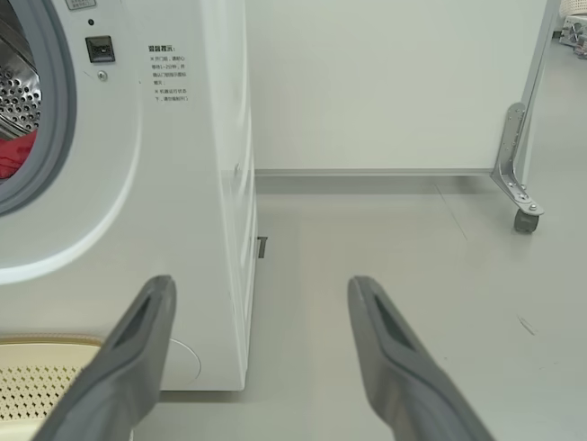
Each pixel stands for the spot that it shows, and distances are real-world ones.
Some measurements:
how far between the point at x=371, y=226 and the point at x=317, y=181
28.2 centimeters.

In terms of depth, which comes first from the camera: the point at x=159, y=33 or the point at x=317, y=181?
The point at x=159, y=33.

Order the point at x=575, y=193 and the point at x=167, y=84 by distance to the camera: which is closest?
The point at x=167, y=84.

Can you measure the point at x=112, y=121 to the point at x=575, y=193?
118.4 centimeters.

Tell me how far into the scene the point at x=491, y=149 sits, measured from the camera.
110.5 centimeters.

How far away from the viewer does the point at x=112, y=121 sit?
41.5 centimeters.

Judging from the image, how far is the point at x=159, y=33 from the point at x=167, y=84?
3.9 centimeters.

